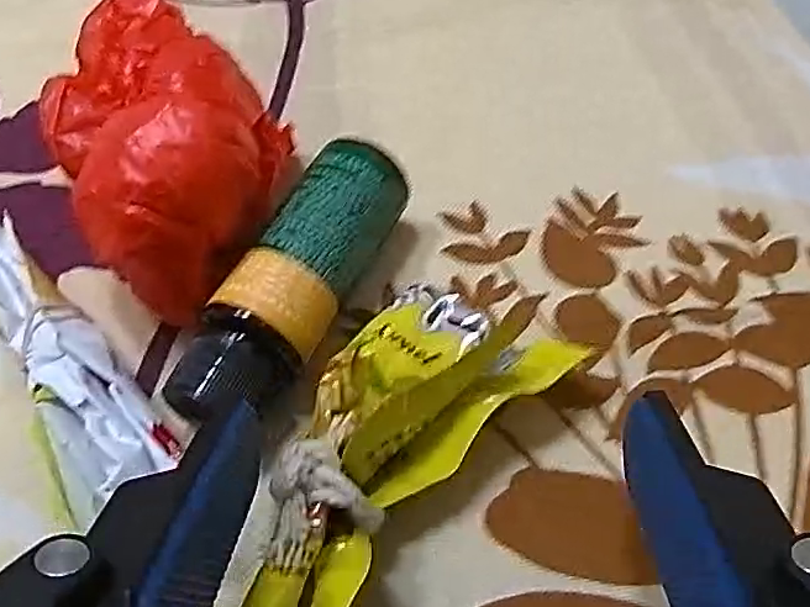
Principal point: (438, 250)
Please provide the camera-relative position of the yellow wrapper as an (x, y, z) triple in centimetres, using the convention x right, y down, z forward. (-1.0, 3.3, 12.9)
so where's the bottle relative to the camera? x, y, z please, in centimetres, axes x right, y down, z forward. (-2.7, 0.9, 14.9)
